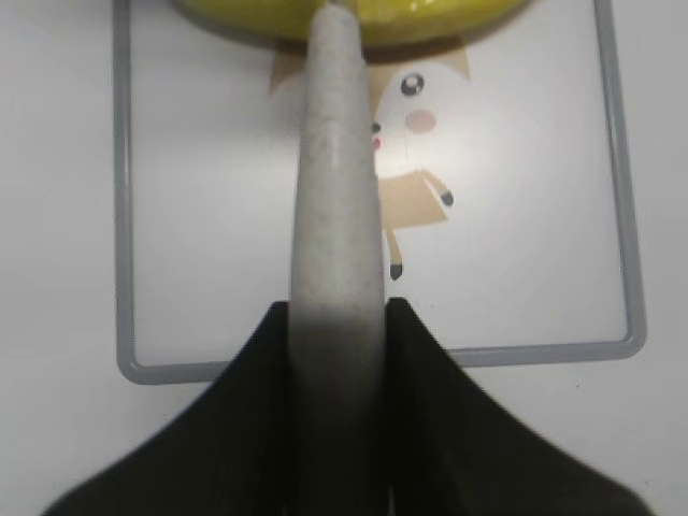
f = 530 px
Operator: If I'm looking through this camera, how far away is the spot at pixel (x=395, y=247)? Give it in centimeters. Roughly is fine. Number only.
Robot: 23
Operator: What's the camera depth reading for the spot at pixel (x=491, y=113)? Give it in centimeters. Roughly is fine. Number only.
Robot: 23
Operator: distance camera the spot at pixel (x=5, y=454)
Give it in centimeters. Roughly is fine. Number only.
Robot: 24
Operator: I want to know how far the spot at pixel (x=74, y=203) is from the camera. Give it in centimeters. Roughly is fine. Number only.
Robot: 24
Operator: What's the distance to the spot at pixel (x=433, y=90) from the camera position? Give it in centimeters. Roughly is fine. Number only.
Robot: 23
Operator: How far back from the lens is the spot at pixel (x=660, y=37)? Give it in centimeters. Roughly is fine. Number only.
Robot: 24
